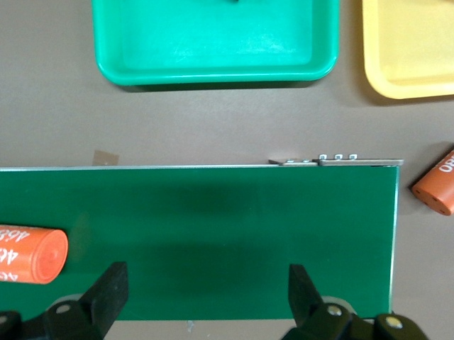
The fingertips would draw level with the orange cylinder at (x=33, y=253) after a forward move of 61 millimeters.
